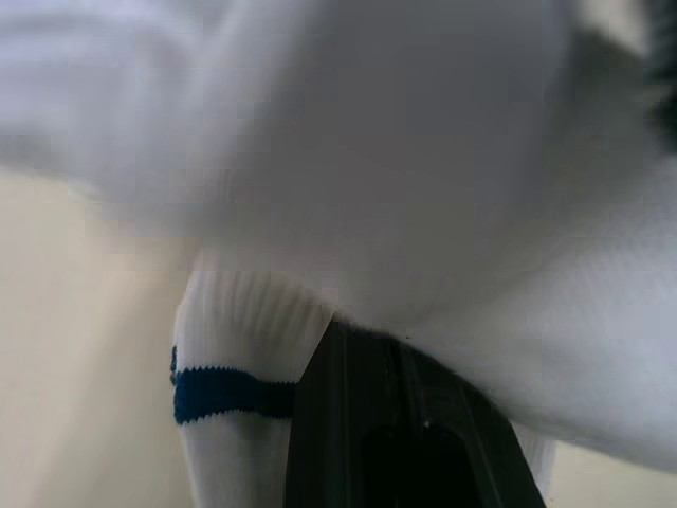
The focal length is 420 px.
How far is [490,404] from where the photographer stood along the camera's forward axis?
0.06 meters

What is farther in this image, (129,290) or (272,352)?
(129,290)

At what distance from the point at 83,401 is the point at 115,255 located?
0.124 feet

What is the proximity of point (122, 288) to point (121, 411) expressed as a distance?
3.1cm

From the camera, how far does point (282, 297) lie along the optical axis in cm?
9.0

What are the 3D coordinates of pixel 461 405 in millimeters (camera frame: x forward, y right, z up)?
(61, 18, -22)

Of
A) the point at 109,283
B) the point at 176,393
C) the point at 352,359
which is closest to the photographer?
the point at 352,359

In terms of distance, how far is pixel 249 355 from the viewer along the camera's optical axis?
0.09 m

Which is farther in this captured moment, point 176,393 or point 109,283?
point 109,283

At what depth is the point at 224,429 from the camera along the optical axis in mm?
78

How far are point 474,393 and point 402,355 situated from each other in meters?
0.01

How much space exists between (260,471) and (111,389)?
0.04m

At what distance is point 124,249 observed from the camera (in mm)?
113

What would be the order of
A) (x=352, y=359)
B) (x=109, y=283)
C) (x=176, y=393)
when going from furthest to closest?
1. (x=109, y=283)
2. (x=176, y=393)
3. (x=352, y=359)

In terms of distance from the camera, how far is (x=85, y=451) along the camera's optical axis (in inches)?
3.53

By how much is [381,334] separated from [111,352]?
0.223 ft

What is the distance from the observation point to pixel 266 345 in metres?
0.09

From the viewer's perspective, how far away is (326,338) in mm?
71

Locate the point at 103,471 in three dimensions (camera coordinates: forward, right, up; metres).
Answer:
(0.087, -0.050, -0.046)

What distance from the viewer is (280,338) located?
8.7 cm

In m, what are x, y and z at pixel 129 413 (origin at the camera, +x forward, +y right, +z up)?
(0.091, -0.046, -0.035)

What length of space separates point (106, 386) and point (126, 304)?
2.0 centimetres
